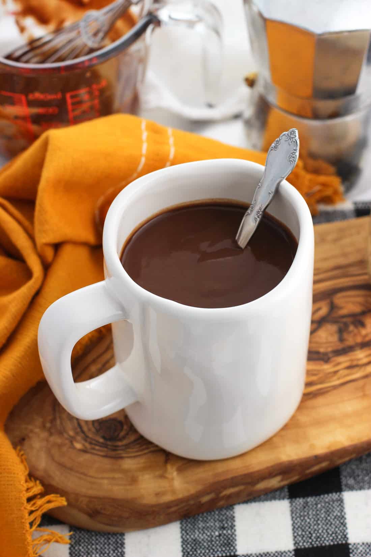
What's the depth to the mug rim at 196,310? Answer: 389 mm
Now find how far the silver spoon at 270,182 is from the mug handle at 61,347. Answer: 113 mm
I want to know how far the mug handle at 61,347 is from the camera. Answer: 403 mm
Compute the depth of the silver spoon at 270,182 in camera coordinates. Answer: 429 mm
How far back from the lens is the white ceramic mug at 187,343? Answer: 399 mm
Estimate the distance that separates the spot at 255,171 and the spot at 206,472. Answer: 139 mm
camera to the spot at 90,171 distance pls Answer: 523 mm
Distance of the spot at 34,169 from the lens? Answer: 529 mm
